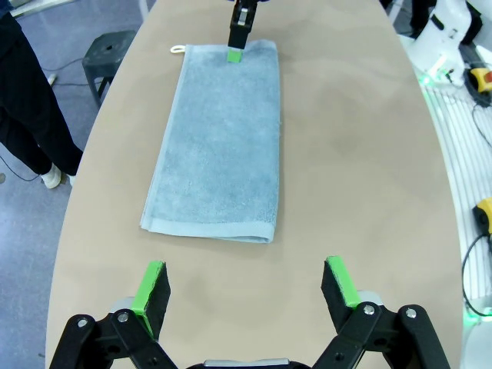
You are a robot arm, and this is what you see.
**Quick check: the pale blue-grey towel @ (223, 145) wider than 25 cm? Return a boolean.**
false

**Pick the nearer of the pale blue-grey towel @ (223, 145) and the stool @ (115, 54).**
the pale blue-grey towel

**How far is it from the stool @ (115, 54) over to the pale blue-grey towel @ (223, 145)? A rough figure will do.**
approx 109 cm

